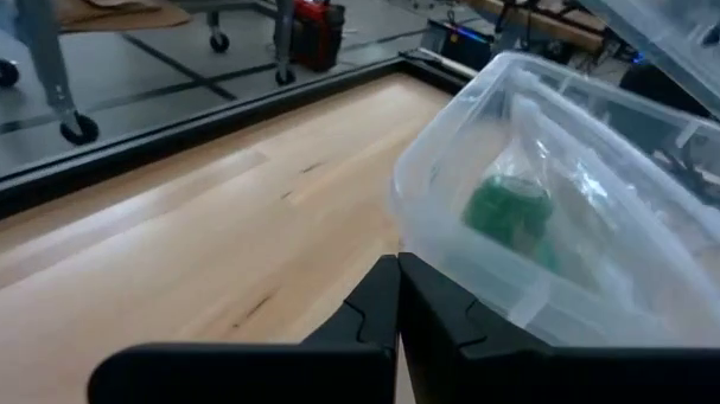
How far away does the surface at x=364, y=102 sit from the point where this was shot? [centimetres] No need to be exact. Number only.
52

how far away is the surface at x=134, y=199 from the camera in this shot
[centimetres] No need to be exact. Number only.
29

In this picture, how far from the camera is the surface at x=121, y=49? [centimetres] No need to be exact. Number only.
243

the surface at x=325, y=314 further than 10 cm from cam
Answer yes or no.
yes

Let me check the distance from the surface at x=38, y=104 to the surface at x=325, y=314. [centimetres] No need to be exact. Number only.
219

